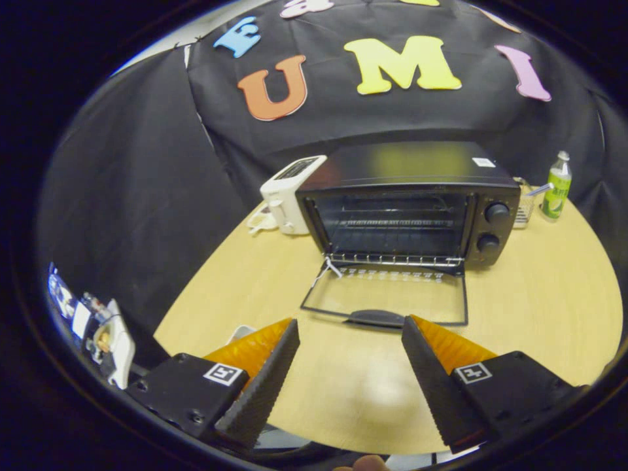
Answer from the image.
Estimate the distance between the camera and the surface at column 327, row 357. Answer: 26.1 centimeters
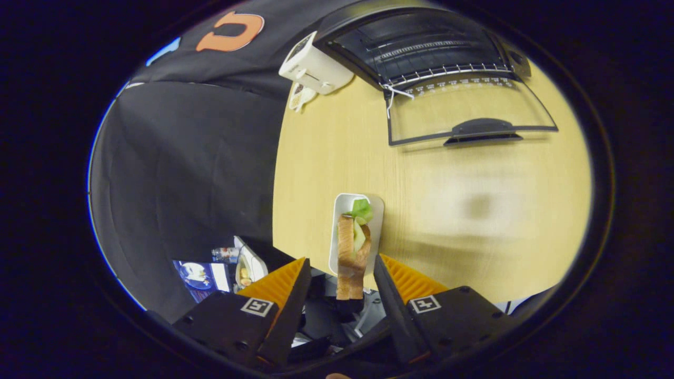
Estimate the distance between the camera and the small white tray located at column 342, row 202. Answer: 29.5 centimeters
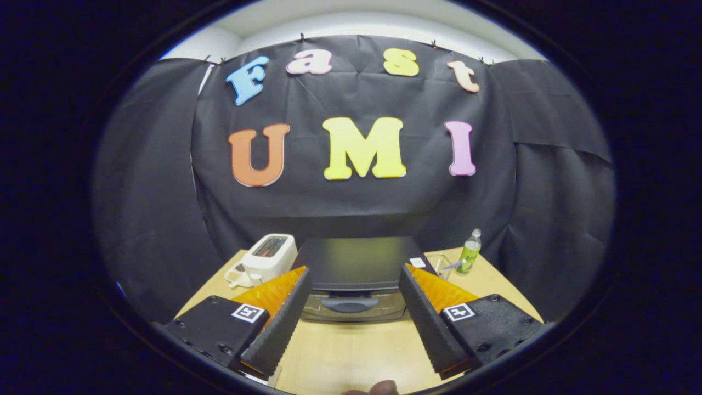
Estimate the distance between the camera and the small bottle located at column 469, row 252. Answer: 49.1 centimeters
